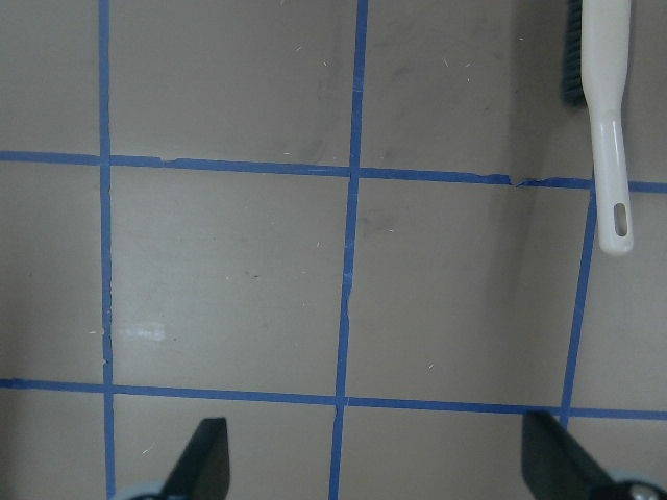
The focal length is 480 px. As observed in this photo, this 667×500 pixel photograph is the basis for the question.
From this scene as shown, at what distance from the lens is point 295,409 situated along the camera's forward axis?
1.680 feet

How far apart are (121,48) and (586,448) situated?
623 mm

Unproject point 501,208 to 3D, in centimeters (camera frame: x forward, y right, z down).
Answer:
(47.7, 16.4, -4.2)

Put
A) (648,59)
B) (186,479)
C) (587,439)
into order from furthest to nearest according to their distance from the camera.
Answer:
(587,439) → (648,59) → (186,479)

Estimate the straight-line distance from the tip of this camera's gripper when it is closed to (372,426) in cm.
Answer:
37.8

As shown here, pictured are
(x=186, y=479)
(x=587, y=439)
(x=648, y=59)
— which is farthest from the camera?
(x=587, y=439)

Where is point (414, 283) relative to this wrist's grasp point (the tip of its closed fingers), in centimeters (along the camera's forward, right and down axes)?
(32.9, 6.8, -2.5)

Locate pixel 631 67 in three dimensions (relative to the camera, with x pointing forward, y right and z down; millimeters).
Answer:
(455, 280, -175)

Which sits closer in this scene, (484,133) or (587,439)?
(484,133)

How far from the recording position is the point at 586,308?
0.49 meters

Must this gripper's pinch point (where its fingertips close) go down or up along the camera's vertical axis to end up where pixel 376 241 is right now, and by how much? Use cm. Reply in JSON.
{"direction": "up", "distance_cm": 6.8}

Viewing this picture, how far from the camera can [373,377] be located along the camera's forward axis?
50.6cm

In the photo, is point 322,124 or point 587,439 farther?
point 587,439

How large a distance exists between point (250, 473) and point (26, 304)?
0.964ft

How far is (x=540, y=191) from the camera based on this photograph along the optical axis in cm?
47.4

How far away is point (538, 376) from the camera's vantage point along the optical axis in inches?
19.87

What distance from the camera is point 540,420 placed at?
13.6cm

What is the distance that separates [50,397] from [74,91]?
31.7 cm

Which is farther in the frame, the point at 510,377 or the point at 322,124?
the point at 510,377

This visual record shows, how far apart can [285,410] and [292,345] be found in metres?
0.07

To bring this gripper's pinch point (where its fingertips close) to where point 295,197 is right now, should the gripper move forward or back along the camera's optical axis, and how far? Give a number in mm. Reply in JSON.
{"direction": "forward", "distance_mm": 316}

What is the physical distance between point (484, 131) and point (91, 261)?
41.0 centimetres

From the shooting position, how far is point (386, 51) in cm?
45.4

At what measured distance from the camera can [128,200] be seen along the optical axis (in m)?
0.48

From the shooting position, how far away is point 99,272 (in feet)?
1.60

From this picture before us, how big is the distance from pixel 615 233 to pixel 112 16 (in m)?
0.48

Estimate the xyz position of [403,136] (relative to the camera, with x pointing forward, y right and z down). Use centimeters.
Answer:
(46.6, 6.6, -11.1)
